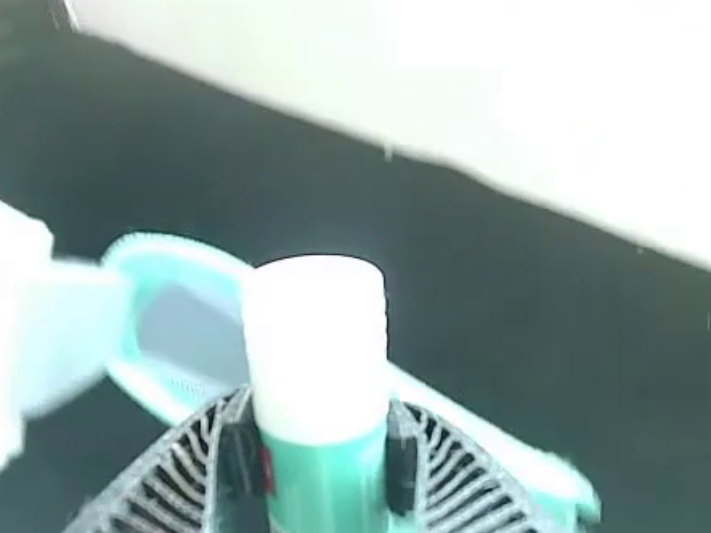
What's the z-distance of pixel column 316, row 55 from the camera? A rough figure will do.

Roughly 0.50m.

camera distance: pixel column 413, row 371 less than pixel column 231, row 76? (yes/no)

Yes.

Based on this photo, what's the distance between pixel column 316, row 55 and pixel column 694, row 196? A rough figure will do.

Roughly 0.26m.

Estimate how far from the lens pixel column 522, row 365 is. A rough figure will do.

Roughly 0.39m.

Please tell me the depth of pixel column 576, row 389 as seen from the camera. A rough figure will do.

Roughly 0.38m.

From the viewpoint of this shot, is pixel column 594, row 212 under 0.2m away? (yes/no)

No.

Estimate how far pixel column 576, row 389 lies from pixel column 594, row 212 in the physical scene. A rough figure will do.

Roughly 0.12m.

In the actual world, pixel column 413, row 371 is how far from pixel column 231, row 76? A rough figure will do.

Roughly 0.30m.

